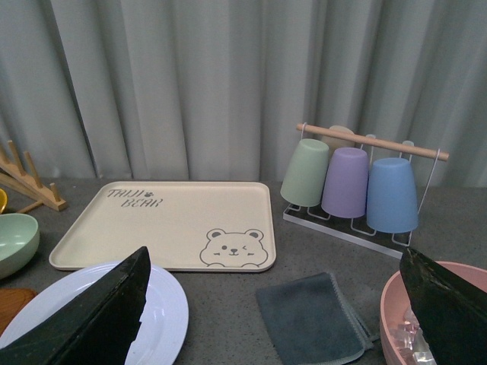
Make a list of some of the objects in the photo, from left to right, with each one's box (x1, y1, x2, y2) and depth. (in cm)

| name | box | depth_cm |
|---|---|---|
| white plate | [0, 262, 189, 365] | 38.9 |
| green bowl | [0, 213, 40, 279] | 52.8 |
| wooden dish rack | [0, 141, 68, 213] | 66.0 |
| cream bear tray | [49, 182, 276, 271] | 59.5 |
| dark gray cloth | [256, 273, 373, 365] | 40.0 |
| green cup | [281, 138, 329, 207] | 54.0 |
| cup drying rack | [283, 123, 449, 259] | 56.1 |
| purple cup | [321, 148, 369, 218] | 49.9 |
| blue cup | [367, 157, 419, 233] | 46.7 |

